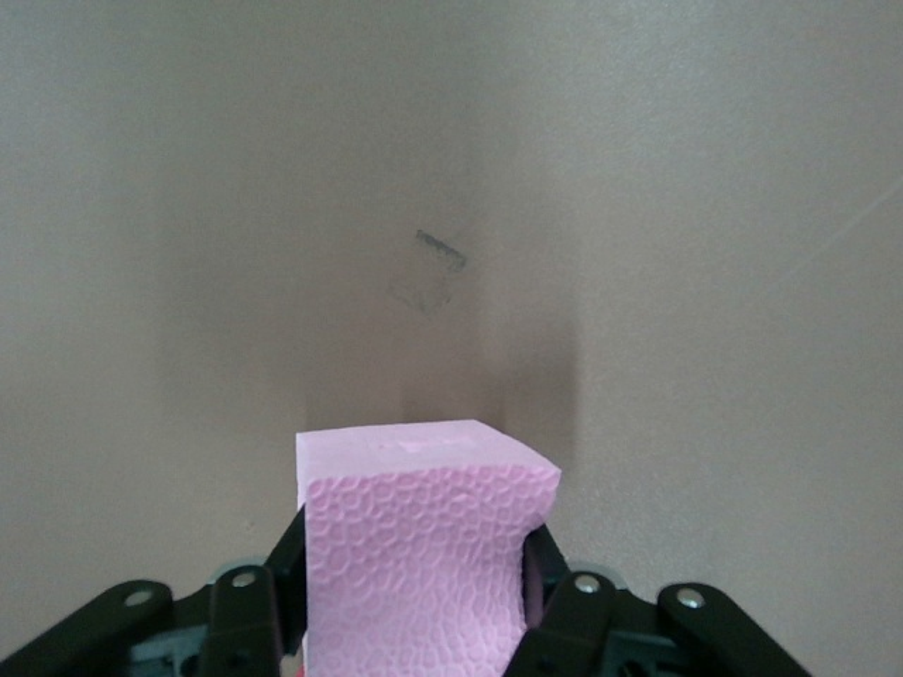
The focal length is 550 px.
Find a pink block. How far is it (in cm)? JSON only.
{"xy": [421, 511], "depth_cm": 13.0}
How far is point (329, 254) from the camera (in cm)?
19.3
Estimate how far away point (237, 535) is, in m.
0.197
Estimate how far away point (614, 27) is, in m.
0.184
